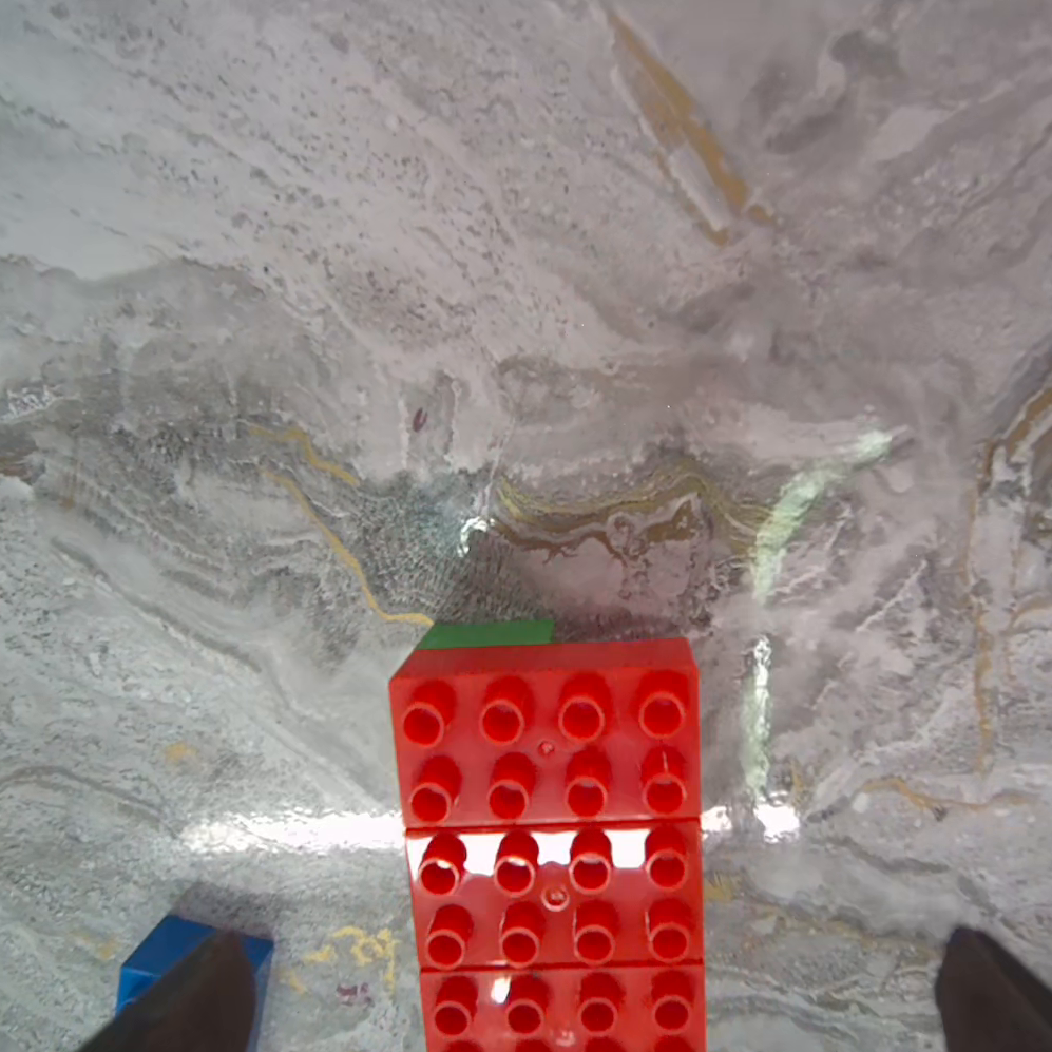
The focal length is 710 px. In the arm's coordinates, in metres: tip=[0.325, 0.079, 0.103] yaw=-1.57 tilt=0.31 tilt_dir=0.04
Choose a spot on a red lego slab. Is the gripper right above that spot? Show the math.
Red lego slab: pixel (551, 804)
Spot straight below the gripper: (596, 792)
Error right in the picture ~ -0.010 m
Error up in the picture ~ -0.004 m
Picture right, in the arm's axes = (cos(yaw), sin(yaw)) = (cos(-1.57), sin(-1.57)) = (0.001, -1.000)
Picture up, in the arm's axes = (-sin(yaw), cos(yaw)) = (1.000, 0.001)
Move = error right * picture right + error up * picture up = -0.010 * (0.001, -1.000) + (-0.004) * (1.000, 0.001) = (-0.004, 0.010) m
Target = tip + move = (0.325, 0.079) + (-0.004, 0.010) = (0.321, 0.089) m
Distance to move = sqrt((-0.004)**2 + 0.010**2) = 0.011 m
Lined up (within 0.02 m)? 0.011 < 0.02, so yes
